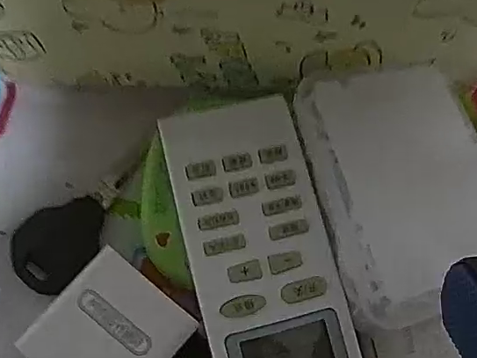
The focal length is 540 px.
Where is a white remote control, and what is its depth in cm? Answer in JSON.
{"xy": [266, 285], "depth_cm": 15.4}
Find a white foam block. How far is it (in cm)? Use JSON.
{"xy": [386, 178], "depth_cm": 15.7}
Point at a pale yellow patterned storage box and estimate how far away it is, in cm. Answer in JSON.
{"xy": [210, 3], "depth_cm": 14.9}
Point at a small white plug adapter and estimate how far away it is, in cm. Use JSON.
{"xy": [104, 332], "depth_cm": 15.0}
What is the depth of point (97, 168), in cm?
19.7
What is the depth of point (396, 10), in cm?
15.2
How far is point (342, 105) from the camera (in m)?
0.17
